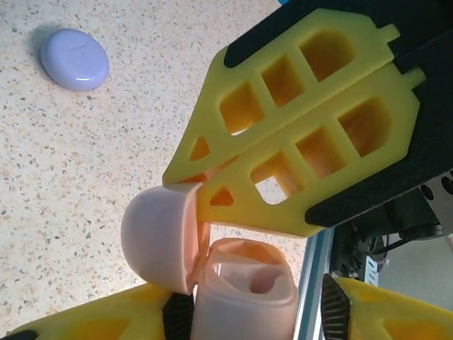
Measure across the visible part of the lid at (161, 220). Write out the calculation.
Real size ≈ 2.0 cm
Edge pixels: (161, 186), (161, 285)
Size in the image = 285 - 186 = 99 px
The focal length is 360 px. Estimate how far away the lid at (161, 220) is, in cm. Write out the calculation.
Distance = focal length × real size / size in the image = 360 × 2.0 / 99 = 7.3 cm
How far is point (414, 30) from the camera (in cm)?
7.6
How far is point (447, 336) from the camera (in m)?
0.06
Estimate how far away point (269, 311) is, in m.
0.06
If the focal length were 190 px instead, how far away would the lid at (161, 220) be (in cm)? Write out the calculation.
Distance = focal length × real size / size in the image = 190 × 2.0 / 99 = 3.8 cm
